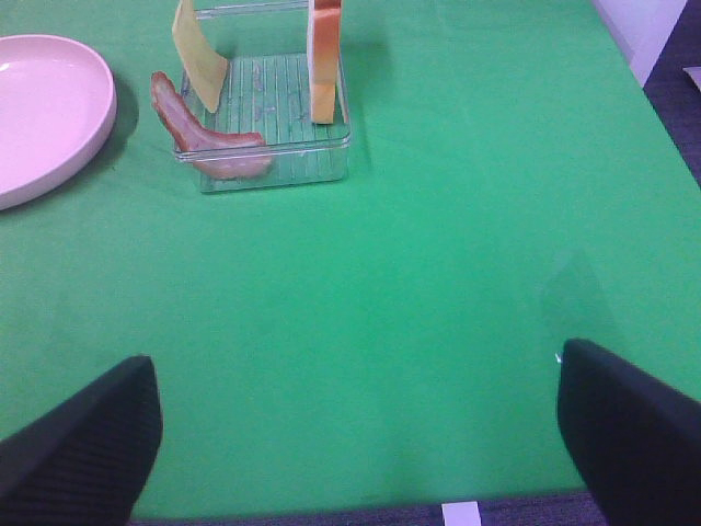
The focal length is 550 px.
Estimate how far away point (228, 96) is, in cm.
50.5
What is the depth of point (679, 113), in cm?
157.0
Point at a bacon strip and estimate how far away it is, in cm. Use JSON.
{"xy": [191, 136], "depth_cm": 41.8}
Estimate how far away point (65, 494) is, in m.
0.083
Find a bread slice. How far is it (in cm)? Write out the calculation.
Pixel: (326, 63)
Edges: (308, 60), (338, 62)
Span in pixels = sqrt((338 - 308)^2 + (62 - 60)^2) = 30 px
True span ≈ 2.3 cm
Depth = focal length * true span / span in pixels = 550 * 2.3 / 30 = 42.2 cm
